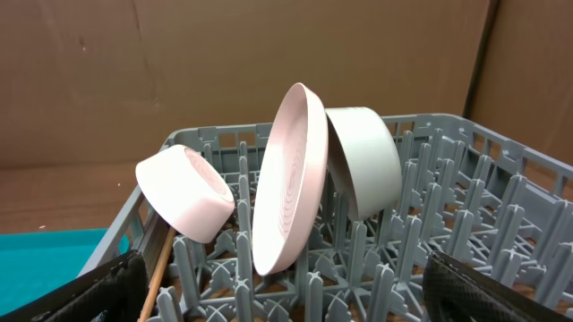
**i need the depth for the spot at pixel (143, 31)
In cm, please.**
approx. 50.4 cm

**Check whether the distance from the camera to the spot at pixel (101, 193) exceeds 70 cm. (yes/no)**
no

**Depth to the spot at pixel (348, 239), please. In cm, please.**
approx. 34.0 cm

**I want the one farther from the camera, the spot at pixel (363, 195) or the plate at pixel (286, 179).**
the plate at pixel (286, 179)

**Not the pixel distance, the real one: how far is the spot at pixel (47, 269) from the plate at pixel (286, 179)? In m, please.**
approx. 0.296 m

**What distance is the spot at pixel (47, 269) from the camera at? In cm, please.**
approx. 33.3 cm

